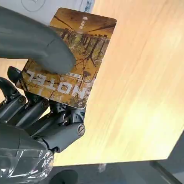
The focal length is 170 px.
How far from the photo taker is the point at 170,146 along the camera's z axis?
49.5 centimetres

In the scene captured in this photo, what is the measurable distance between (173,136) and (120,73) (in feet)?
0.978

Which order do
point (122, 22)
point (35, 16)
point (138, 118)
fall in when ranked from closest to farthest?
point (35, 16) < point (122, 22) < point (138, 118)

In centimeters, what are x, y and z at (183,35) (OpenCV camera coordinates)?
(17.7, -11.0, 34.7)

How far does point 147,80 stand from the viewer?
0.341 metres

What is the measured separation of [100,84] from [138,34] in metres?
0.104

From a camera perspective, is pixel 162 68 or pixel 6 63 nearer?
pixel 6 63

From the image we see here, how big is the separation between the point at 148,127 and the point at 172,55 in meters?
0.165

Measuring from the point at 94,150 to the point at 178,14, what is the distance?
0.988 feet

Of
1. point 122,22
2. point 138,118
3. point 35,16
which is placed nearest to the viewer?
point 35,16

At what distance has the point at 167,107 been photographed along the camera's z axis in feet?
1.354

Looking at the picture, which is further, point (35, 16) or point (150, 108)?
point (150, 108)

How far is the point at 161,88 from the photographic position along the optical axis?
374mm

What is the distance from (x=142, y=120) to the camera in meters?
0.382

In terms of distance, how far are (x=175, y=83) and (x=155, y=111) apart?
0.075 m

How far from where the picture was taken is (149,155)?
0.458 meters

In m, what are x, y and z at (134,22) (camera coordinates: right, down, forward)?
(0.066, -0.111, 0.273)

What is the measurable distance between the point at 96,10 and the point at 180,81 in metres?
0.273

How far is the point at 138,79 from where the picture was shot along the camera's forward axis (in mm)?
326

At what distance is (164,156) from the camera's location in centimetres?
50.3

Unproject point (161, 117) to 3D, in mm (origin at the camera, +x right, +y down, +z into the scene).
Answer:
(165, 61, 416)

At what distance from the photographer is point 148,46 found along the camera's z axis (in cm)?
30.9

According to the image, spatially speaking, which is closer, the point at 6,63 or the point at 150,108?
the point at 6,63
